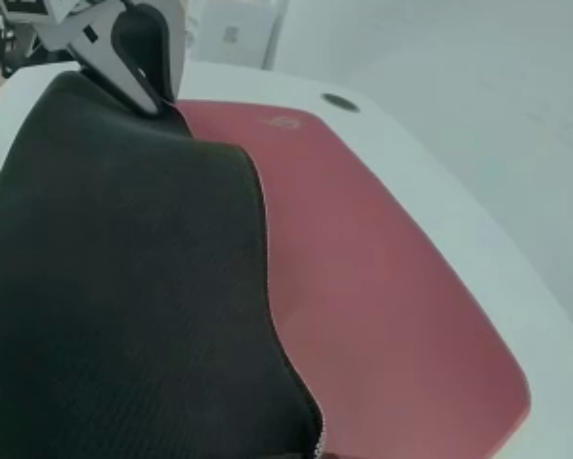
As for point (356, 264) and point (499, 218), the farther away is point (499, 218).
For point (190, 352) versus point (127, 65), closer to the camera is point (190, 352).
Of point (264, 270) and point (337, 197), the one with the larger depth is point (337, 197).
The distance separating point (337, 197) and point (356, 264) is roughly 2.9 inches.
